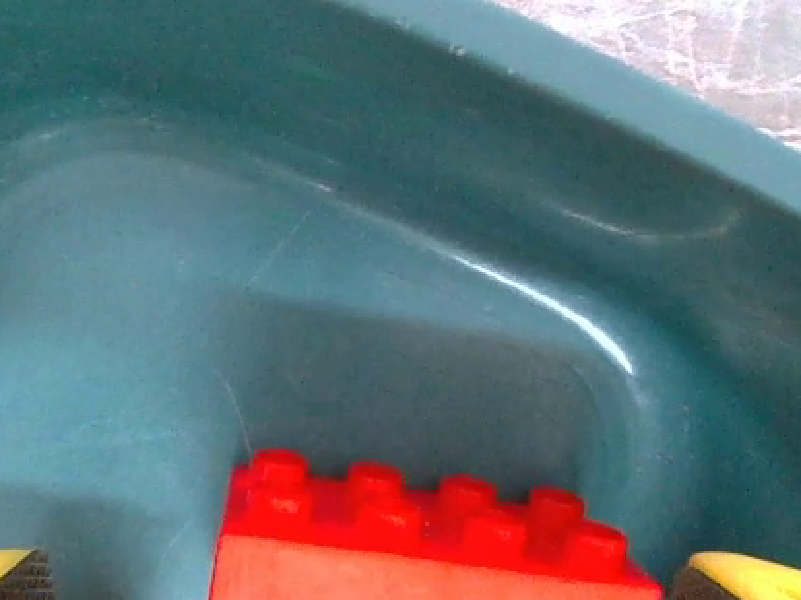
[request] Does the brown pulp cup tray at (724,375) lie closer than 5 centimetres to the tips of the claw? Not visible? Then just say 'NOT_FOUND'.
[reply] NOT_FOUND
[request] Give the pixel coordinates of the teal tray. Not visible? Then just say 'NOT_FOUND'.
[reply] (557,92)
